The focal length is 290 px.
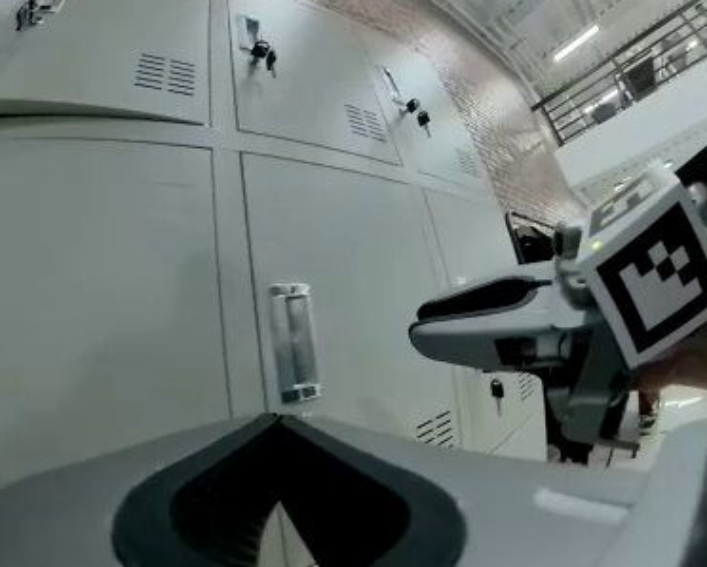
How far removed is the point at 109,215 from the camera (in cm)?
17.0

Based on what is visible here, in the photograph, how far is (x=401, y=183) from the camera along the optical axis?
1.361ft

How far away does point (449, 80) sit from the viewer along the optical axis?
2.141 metres

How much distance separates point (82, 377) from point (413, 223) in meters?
0.406

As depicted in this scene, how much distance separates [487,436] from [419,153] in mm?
454

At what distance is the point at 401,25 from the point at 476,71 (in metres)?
1.373

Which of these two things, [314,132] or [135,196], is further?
[314,132]

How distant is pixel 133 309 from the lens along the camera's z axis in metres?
0.170

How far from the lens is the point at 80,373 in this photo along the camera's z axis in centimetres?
13.6

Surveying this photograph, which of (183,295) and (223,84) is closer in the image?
(183,295)

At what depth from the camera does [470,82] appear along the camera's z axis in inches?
100.50

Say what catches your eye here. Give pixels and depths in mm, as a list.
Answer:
- ajar grey sheet-metal locker door [107, 46]: 180 mm

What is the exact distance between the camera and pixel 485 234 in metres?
0.541

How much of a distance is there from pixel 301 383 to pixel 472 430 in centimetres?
27.6

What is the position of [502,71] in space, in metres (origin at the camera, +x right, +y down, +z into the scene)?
(2.889, -3.658, 4.393)

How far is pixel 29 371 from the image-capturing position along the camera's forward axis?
11.1 cm

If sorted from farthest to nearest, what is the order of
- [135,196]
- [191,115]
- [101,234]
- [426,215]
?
[426,215] → [191,115] → [135,196] → [101,234]

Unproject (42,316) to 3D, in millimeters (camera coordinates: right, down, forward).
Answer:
(-213, 27, 125)
